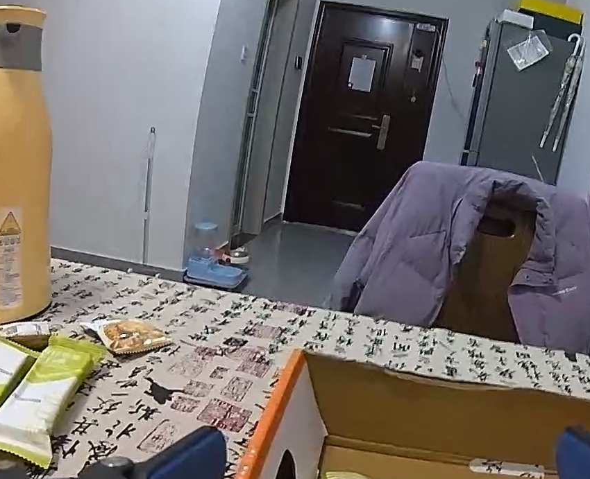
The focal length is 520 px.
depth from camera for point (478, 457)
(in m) 0.332
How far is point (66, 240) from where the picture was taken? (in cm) 292.2
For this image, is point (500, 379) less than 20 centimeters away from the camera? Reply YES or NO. NO
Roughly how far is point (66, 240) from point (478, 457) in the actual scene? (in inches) 118.2
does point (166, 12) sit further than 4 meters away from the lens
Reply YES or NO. NO
